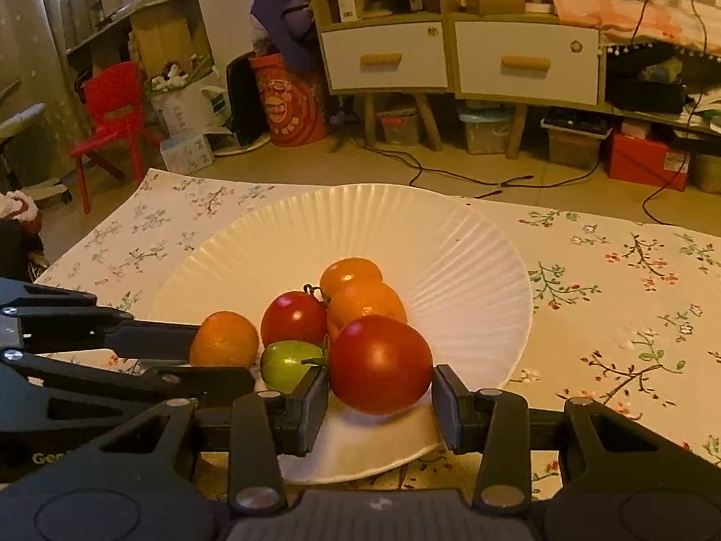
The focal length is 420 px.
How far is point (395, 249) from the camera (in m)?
0.26
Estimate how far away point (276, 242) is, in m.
0.27
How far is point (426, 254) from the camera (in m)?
0.25
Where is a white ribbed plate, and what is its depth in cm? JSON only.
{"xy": [458, 273], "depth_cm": 22.9}
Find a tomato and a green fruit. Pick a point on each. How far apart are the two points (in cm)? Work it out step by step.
Tomato: at (380, 361), depth ≈ 13.7 cm
Green fruit: at (284, 369), depth ≈ 18.5 cm
Offset in the image plane ≈ 4.6 cm
Depth offset = 18.5 - 13.7 = 4.8 cm
Straight-line distance = sqrt(offset in the image plane^2 + depth offset^2) = sqrt(4.6^2 + 4.8^2) = 6.6 cm
